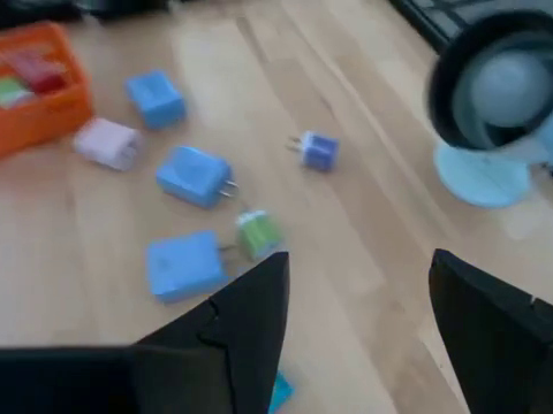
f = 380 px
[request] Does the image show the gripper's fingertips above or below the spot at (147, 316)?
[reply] The gripper's fingertips appear above the spot at (147, 316) in the image.
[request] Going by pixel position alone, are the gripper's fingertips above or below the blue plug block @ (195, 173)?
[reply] In the 2D image, the gripper's fingertips are below the blue plug block @ (195, 173).
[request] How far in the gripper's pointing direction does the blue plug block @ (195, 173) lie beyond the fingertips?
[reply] The blue plug block @ (195, 173) is 24.5 cm ahead.
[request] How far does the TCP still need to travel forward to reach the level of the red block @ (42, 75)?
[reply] Approximately 30.2 cm.
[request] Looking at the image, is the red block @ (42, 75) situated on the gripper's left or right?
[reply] Left, as far as I can tell.
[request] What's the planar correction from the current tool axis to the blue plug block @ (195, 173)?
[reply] To line the gripper up with the blue plug block @ (195, 173) in its own frame, it should move 13.6 cm to the left and 4.1 cm down.
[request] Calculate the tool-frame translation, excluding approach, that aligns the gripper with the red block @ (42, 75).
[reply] To line the gripper up with the red block @ (42, 75) in its own frame, it should move 30.1 cm to the left and 4.6 cm up.
